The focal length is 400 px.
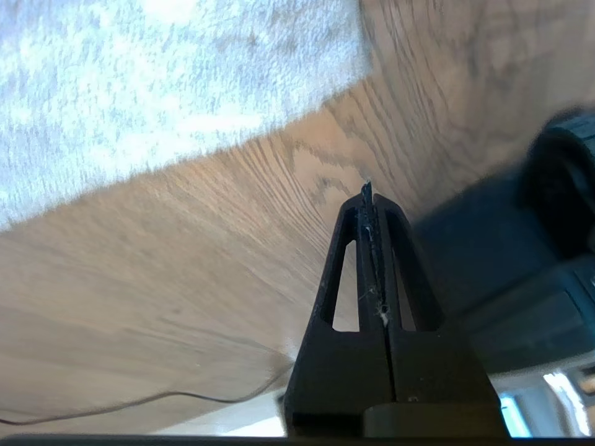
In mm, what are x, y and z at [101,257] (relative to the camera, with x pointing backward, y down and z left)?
(-469, 39, 218)

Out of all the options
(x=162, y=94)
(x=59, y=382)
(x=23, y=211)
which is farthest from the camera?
(x=59, y=382)

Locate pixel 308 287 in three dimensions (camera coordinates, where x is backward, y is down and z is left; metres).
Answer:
(-0.668, 0.109, -0.019)

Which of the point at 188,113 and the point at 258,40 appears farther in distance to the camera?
the point at 188,113

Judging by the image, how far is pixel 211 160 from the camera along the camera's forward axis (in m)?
0.381

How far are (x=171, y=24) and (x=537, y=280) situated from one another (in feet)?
1.170

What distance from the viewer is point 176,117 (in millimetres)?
309

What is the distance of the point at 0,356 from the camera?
24.95 inches

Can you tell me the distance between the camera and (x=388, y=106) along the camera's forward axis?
371mm

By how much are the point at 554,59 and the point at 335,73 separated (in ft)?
0.746

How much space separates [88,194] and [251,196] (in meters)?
0.151

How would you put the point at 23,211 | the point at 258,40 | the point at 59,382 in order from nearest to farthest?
the point at 258,40, the point at 23,211, the point at 59,382

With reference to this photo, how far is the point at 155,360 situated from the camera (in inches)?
31.07

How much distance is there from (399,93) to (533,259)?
8.77 inches

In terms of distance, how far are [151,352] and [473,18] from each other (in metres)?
0.720

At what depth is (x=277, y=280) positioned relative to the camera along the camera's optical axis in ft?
2.046

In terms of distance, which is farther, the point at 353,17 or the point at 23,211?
the point at 23,211

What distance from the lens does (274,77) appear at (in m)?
0.294

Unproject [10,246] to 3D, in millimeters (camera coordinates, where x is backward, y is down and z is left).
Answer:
(-418, 23, 281)

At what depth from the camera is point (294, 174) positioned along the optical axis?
0.424m

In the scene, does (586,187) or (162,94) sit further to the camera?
(586,187)

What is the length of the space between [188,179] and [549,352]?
364mm

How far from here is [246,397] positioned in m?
1.205
